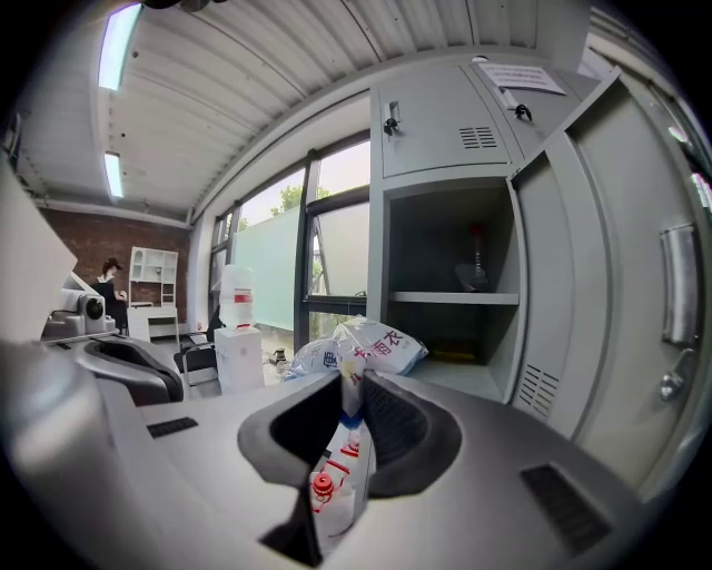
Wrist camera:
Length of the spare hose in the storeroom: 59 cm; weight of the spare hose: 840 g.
<question>distance from the pouch near <362, 347> to the spot at pixel <218, 258>? Reply in plain English.</question>
<answer>The distance separating the pouch near <362, 347> and the spot at pixel <218, 258> is roughly 3.33 meters.</answer>
<question>Quick one: the spot at pixel <480, 197> or the pouch near <362, 347>, which is farther out from the camera? Reply in plain English.</question>
<answer>Comparing the spot at pixel <480, 197> and the pouch near <362, 347>, the more distant object is the spot at pixel <480, 197>.</answer>
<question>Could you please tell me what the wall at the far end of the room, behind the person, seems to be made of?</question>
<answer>Reddish-brown brick</answer>
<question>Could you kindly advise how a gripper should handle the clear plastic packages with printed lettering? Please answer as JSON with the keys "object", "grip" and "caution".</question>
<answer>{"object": "clear plastic packages with printed lettering", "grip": "pinch one package gently but firmly, taking in some of its contents", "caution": "move slowly, as the thin plastic may slip or tear"}</answer>
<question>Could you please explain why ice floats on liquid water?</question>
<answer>Ice floats because it is less dense than liquid water.</answer>
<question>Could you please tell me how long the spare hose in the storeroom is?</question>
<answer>59 cm</answer>
<question>Tell me how far into the scene the spot at pixel <283, 313> sits, measured from the camera. Reply in plain English.</question>
<answer>The range from the camera to the spot at pixel <283, 313> is 1.58 meters.</answer>
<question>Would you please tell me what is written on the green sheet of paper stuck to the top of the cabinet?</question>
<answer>The sheet is white, not green.</answer>
